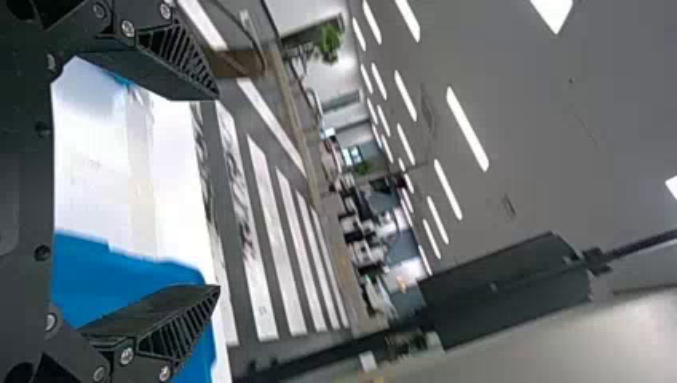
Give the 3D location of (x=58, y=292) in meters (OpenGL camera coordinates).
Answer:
(-0.275, -0.099, -0.331)

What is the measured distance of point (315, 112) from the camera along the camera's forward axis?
7664 millimetres

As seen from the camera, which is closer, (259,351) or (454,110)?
(259,351)

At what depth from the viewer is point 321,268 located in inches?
219.91

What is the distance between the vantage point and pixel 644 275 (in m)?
2.37

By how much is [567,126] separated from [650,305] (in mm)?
1368

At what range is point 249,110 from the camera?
451.2cm

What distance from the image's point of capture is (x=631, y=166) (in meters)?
2.19

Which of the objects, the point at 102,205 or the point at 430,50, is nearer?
the point at 102,205

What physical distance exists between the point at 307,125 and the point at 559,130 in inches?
221.99

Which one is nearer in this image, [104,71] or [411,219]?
[104,71]

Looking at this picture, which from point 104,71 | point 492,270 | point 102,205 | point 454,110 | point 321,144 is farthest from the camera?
point 321,144

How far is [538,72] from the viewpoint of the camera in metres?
2.82

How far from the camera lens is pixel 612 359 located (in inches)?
76.20

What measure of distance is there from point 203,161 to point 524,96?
9.308ft

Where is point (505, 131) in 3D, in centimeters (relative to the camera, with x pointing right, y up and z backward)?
(175.7, 63.6, -376.2)

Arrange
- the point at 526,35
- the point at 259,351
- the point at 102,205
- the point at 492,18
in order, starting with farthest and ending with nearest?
the point at 492,18 → the point at 526,35 → the point at 259,351 → the point at 102,205

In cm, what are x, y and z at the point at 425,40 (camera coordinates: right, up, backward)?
(124.2, 227.7, -526.2)

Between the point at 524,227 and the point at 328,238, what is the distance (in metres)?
4.05

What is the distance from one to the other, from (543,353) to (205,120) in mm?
2961

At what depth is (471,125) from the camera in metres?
4.61

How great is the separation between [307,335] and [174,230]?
3.43 m

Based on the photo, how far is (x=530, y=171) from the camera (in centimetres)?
349.7
